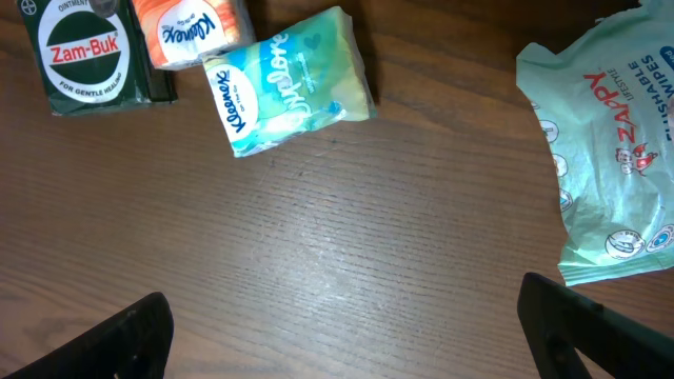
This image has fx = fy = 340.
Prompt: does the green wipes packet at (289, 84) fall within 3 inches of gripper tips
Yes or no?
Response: No.

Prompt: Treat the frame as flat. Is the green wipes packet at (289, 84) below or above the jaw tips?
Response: Above.

